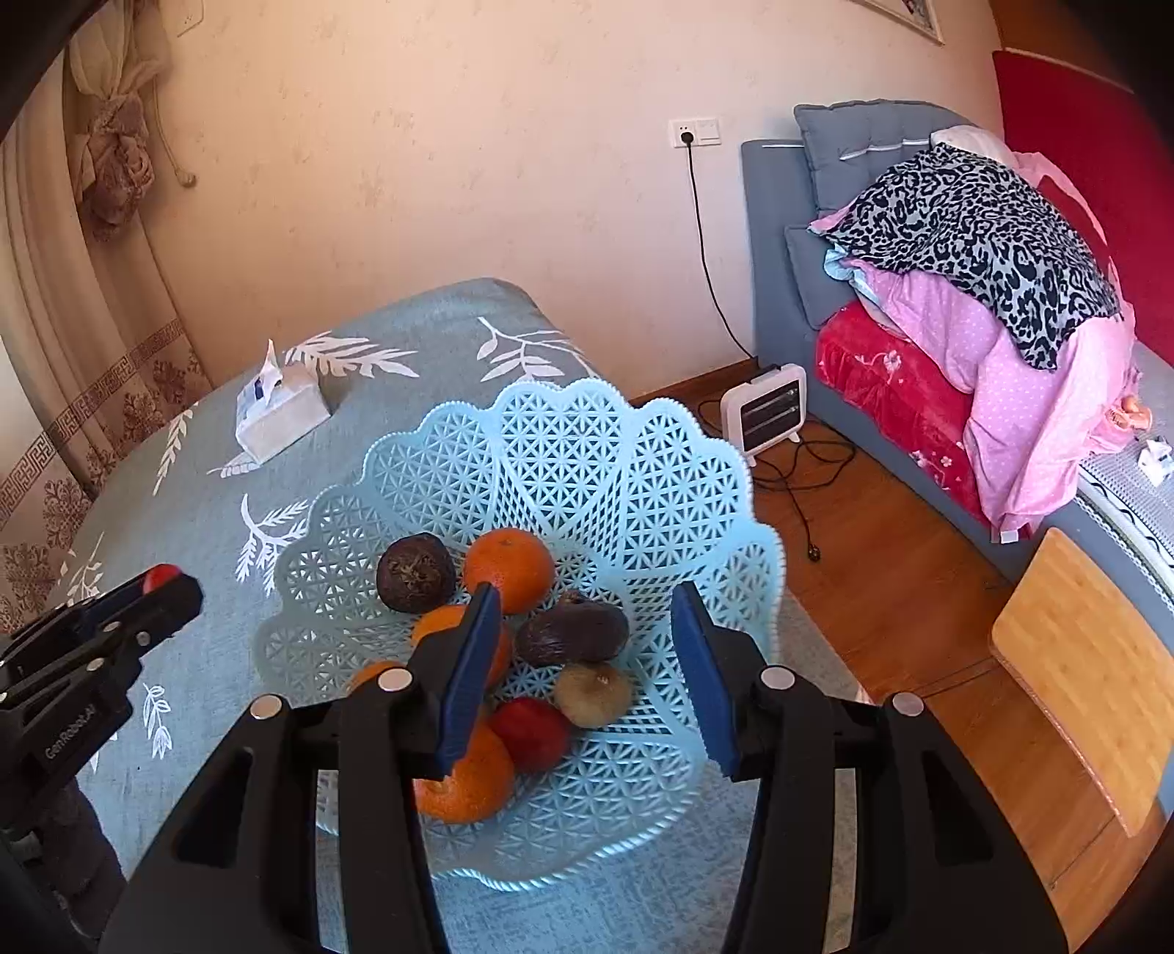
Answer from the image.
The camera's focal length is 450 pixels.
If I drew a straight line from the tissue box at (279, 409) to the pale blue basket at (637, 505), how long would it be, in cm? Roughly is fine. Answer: roughly 35 cm
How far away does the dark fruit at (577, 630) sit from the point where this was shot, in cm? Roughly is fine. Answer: roughly 15 cm
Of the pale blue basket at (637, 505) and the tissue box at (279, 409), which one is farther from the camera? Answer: the tissue box
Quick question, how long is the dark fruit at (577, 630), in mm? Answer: roughly 40 mm
